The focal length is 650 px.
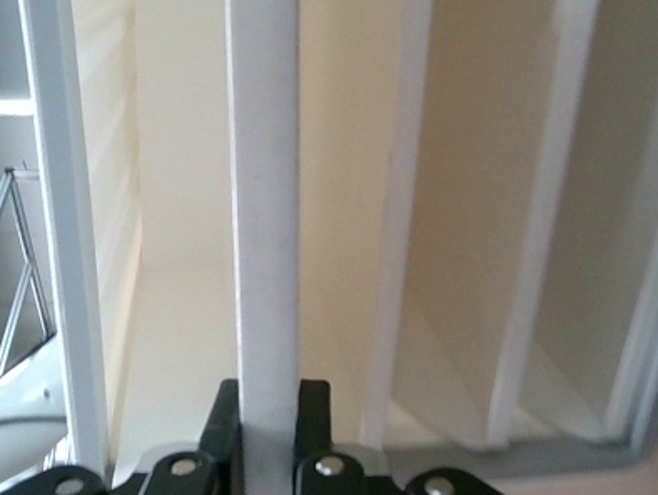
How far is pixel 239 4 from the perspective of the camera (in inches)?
4.22

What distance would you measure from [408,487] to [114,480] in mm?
202

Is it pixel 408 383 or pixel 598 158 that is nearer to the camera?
pixel 598 158

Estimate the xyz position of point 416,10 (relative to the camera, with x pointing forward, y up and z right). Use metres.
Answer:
(0.233, 0.087, 0.032)

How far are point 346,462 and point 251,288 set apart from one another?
37 mm

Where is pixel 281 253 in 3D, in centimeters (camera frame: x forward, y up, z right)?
(12.5, -0.1, -0.9)

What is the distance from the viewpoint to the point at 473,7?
247 millimetres

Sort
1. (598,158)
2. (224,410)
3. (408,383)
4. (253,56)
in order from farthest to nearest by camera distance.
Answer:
(408,383), (598,158), (224,410), (253,56)

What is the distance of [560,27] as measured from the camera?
257 mm

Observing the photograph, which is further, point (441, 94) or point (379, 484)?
point (441, 94)

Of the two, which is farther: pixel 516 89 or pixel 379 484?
pixel 516 89

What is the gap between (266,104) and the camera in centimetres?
11.4

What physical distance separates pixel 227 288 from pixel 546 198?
0.744 feet

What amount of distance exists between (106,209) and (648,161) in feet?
0.819

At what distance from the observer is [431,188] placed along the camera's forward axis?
0.958 ft

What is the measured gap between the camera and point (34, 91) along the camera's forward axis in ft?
0.708

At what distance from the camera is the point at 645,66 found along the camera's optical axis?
277mm

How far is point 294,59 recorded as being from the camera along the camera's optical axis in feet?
0.367

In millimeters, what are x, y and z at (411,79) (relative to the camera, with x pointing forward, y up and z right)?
(245, 65, 32)

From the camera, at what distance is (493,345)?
32.3 centimetres

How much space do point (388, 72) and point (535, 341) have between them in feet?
0.572

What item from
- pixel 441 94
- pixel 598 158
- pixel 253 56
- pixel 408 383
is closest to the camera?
pixel 253 56

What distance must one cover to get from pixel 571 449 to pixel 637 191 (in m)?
0.142
